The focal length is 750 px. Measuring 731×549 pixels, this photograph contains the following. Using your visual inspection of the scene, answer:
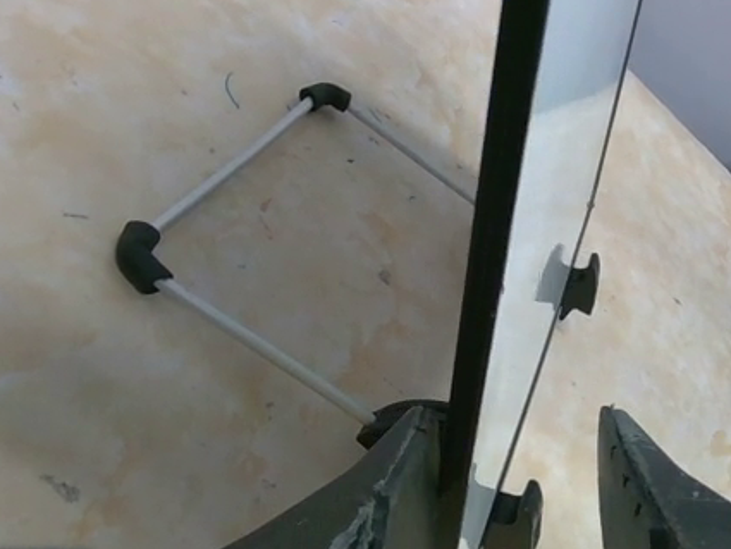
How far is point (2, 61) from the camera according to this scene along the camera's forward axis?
0.28m

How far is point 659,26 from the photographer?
70.3 cm

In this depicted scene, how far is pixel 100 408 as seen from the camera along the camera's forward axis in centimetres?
22.6

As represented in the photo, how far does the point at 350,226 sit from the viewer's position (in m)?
0.33

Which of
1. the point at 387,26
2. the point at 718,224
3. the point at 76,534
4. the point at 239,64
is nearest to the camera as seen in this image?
the point at 76,534

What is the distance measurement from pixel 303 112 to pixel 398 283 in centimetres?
9.1

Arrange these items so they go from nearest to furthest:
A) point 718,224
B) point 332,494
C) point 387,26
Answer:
point 332,494
point 387,26
point 718,224

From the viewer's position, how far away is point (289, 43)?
1.252ft

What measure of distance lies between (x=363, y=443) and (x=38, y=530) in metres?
0.10

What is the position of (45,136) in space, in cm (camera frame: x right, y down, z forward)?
(-10.2, -4.4, 27.2)

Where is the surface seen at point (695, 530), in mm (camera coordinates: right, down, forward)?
(40, 31, 83)

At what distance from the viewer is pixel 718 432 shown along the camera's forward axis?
1.326ft

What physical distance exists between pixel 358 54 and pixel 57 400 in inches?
10.12

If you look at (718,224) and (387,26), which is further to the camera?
(718,224)

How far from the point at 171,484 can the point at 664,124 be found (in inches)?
22.28

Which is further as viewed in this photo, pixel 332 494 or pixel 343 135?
pixel 343 135

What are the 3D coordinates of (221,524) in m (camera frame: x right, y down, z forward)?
(-0.041, 0.073, 0.223)

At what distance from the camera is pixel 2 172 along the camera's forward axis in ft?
0.84

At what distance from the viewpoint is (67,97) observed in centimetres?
28.7

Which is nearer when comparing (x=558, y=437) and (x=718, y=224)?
(x=558, y=437)

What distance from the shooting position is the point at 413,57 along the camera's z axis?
0.44 meters

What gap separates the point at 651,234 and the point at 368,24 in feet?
0.77

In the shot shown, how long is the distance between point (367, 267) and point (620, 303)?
181mm
